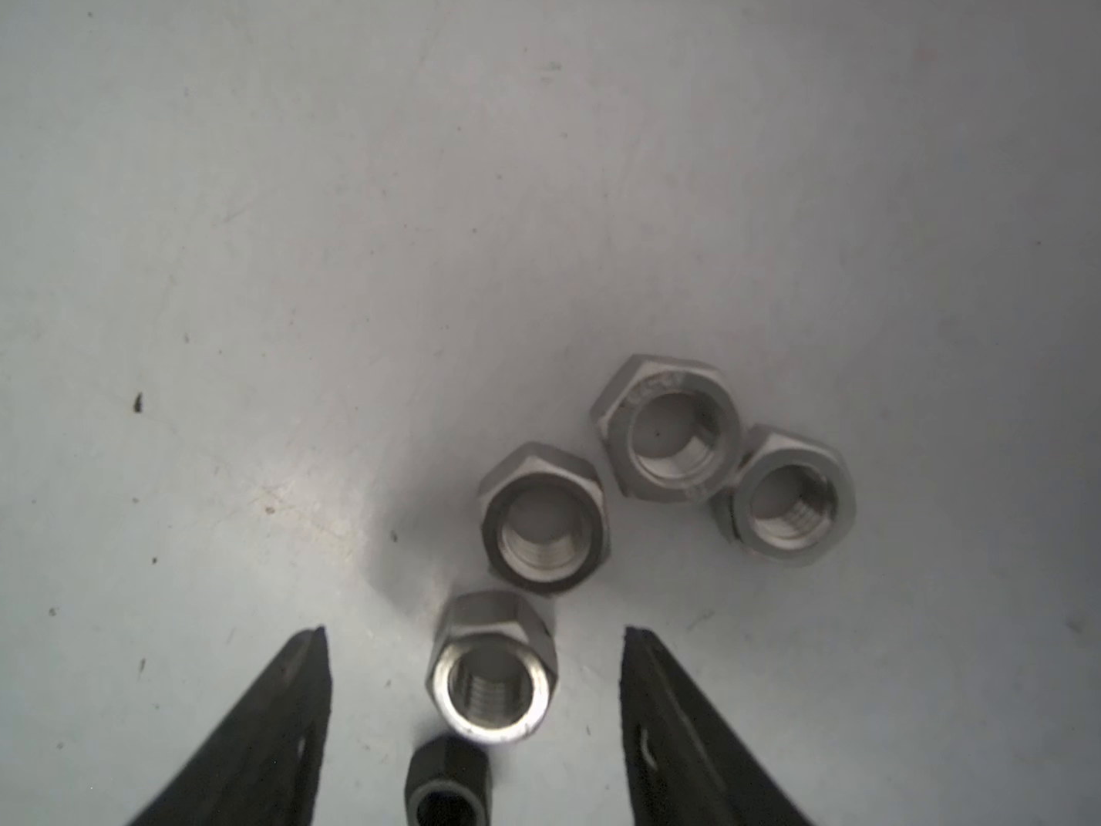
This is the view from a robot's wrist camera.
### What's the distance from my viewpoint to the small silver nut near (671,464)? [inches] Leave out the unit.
4.0

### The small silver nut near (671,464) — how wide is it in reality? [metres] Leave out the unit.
0.024

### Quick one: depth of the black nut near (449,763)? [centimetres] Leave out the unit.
11.0

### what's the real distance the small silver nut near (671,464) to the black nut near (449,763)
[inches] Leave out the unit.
3.0

